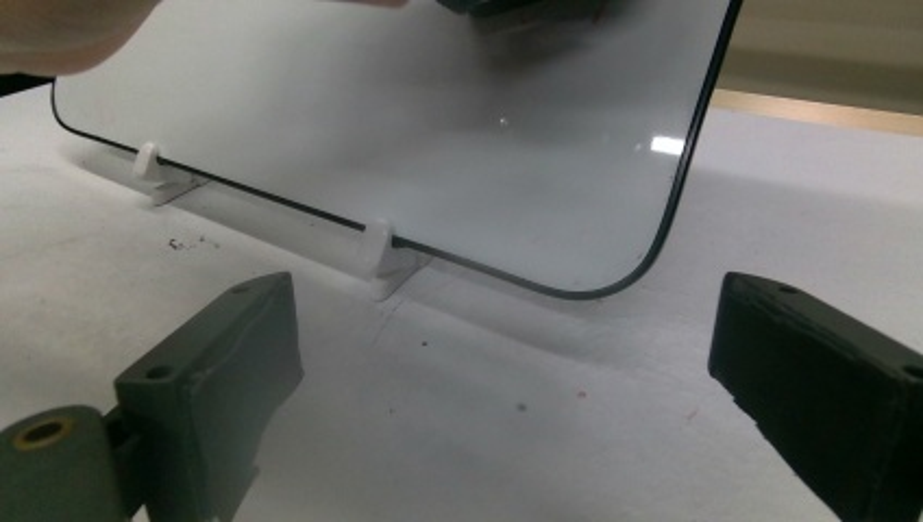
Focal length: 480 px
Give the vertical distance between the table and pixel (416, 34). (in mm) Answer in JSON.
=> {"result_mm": 93}
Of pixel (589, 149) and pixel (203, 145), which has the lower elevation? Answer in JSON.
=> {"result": "pixel (203, 145)"}
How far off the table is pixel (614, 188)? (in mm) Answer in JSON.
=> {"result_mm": 57}
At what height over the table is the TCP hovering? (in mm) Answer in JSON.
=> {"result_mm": 68}
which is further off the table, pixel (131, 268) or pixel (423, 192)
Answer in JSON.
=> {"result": "pixel (423, 192)"}
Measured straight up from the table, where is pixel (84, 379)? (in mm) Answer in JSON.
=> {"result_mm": 0}
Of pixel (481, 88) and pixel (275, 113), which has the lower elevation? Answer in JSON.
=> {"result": "pixel (275, 113)"}
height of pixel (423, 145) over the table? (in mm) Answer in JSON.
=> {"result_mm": 58}
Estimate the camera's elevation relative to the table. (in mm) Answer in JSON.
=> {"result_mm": 145}
